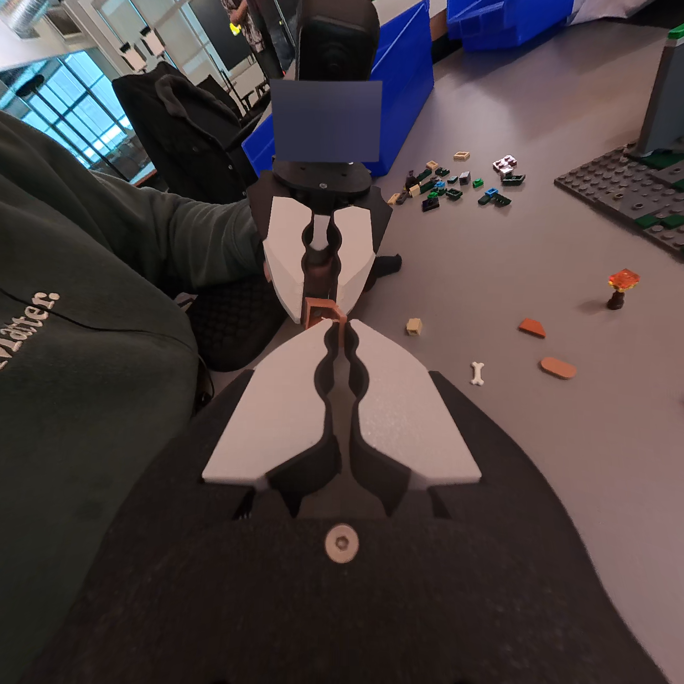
The spot at pixel 429,41 sits 45 cm from the camera.
The spot at pixel 172,68 sits 120 cm from the camera.
The spot at pixel 284,378 sits 9 cm from the camera.
The spot at pixel 27,368 sits 18 cm from the camera.
The spot at pixel 600,370 sits 15 cm from the camera.
The spot at pixel 20,68 sits 390 cm from the camera.
